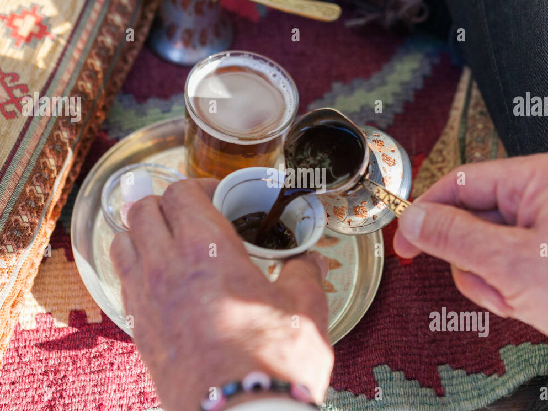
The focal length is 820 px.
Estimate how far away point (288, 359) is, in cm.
40.4
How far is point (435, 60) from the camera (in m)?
0.731
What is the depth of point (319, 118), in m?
0.494
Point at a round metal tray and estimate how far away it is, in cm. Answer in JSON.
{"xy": [169, 152], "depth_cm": 61.7}
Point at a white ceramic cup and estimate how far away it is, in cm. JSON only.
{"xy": [262, 199], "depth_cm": 49.0}
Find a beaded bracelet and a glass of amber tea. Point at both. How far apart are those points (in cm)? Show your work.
Beaded bracelet: at (253, 387), depth ≈ 38.7 cm
Glass of amber tea: at (236, 112), depth ≈ 53.6 cm
Offset in the image plane ≈ 14.8 cm
Depth offset = 53.6 − 38.7 = 14.9 cm
Distance = √(offset in the image plane² + depth offset²) = √(14.8² + 14.9²) = 21.0 cm
